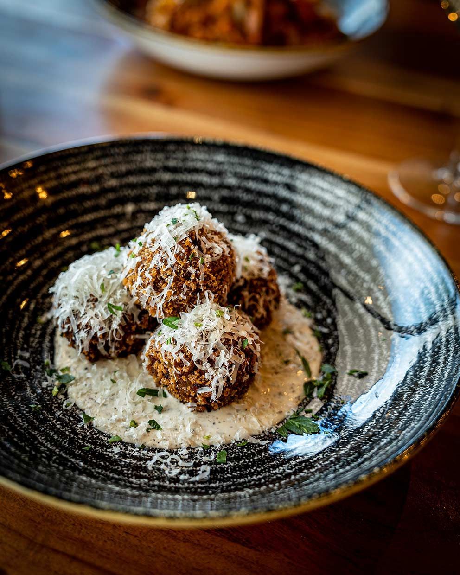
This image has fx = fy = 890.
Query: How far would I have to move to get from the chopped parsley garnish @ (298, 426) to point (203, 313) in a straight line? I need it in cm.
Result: 6.6
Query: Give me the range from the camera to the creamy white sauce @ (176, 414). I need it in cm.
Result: 40.6
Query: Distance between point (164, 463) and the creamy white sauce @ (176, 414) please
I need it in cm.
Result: 3.0
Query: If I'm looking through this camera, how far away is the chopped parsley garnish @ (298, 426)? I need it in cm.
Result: 40.2
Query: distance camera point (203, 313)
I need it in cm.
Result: 40.2
